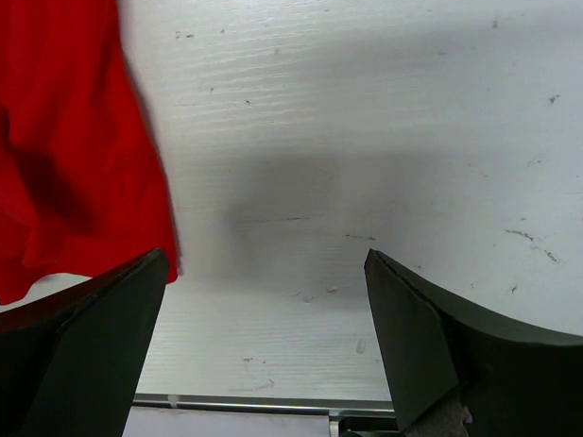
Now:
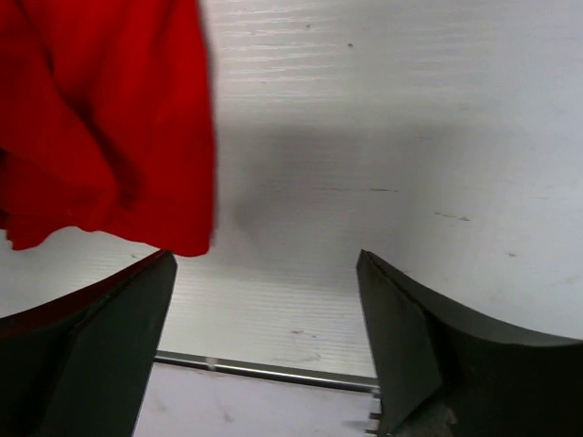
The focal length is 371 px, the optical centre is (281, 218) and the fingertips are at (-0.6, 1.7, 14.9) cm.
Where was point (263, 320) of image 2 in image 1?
[215, 350]
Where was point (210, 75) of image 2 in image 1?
[149, 127]
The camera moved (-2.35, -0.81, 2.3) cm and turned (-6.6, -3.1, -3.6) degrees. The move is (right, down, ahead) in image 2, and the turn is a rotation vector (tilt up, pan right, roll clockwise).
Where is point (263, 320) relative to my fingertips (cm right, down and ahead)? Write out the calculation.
Match in image 1: (215, 350)
Lens distortion: small
With the camera's turn undone = (215, 350) rotated by (6.6, 3.1, 3.6) degrees = (231, 299)
Parallax in x = 231 − 263 = -32 px
Pixels from centre = 231 − 281 = -50 px
Depth = (focal length × move right − pixels from centre × move ahead) ÷ parallax = (371 × (-2.35) − (-50) × 2.3) ÷ (-32) = (-871.85 − (-115)) ÷ (-32) = -756.85 ÷ (-32) = 23.7 cm
Right of the camera = (x − centre x) × depth ÷ focal length = (263 − 281) × 23.7 ÷ 371 = -1.1 cm
Down from the camera = (y − centre y) × depth ÷ focal length = (320 − 218) × 23.7 ÷ 371 = 6.5 cm
From the fingertips = (right, down, depth) − fingertips = (-1.1, 6.5, 23.7) − (-0.6, 1.7, 14.9) = (-0.5, 4.8, 8.8) cm
Between the fingers? no
